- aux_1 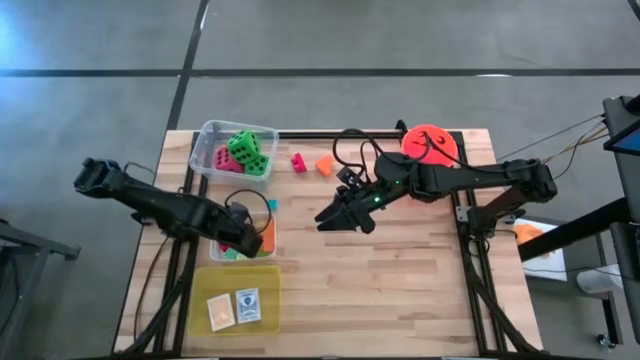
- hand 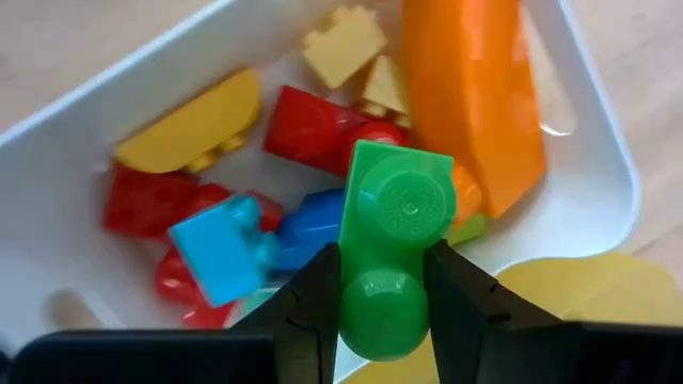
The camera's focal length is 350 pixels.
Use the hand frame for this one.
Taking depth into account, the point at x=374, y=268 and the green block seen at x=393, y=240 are 1.1cm apart.
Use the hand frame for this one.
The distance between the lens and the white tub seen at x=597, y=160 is 12.9cm.
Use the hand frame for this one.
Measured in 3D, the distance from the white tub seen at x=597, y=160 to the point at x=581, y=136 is 1.1cm.
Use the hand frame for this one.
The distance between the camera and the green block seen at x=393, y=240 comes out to 9.2cm.
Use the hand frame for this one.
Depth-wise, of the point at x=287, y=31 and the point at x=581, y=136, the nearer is the point at x=581, y=136.
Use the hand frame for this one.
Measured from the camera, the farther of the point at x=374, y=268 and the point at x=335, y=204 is the point at x=335, y=204.
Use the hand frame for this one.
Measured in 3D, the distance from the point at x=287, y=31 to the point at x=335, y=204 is 8.4cm.
